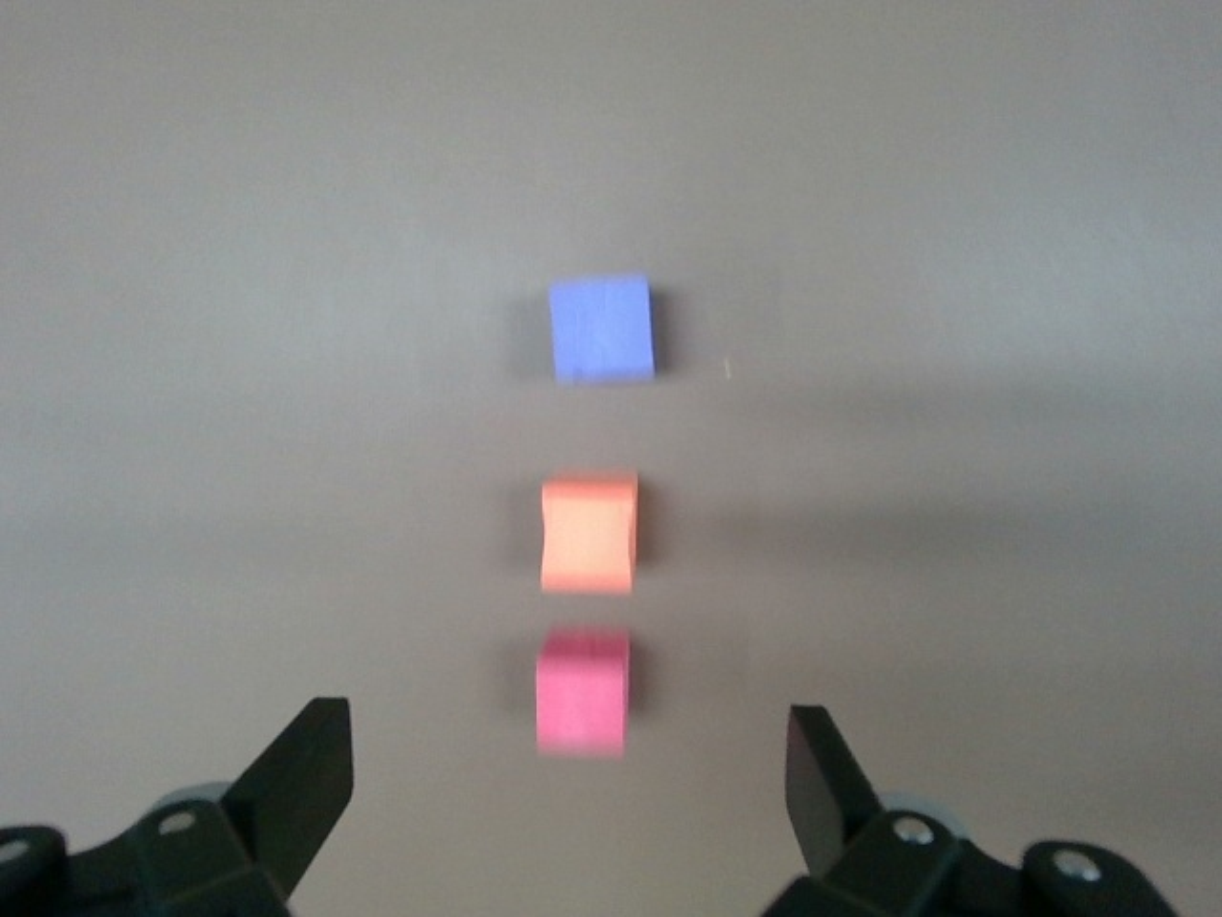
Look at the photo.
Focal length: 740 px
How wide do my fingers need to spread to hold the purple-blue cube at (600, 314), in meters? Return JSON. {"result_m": 0.060}
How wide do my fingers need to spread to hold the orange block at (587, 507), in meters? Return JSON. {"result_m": 0.064}
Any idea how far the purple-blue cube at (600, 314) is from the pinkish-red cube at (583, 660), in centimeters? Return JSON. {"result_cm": 23.1}
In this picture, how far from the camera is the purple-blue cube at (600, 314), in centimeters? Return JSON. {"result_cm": 45.7}
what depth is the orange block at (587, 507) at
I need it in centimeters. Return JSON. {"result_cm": 51.3}
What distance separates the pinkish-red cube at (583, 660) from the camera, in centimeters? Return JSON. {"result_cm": 50.5}
